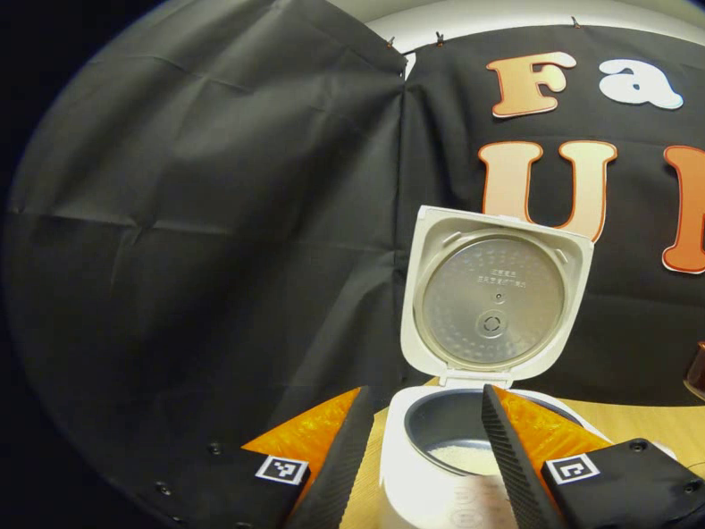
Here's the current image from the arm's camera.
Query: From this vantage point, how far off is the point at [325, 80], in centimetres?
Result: 70.5 centimetres.
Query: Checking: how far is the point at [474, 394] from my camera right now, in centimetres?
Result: 28.8 centimetres.
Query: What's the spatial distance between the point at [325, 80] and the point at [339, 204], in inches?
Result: 17.9 inches.
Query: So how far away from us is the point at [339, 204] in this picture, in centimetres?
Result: 74.7 centimetres.
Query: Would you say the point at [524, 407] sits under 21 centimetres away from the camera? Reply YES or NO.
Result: YES.
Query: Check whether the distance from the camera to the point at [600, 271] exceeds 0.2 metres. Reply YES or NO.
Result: YES.
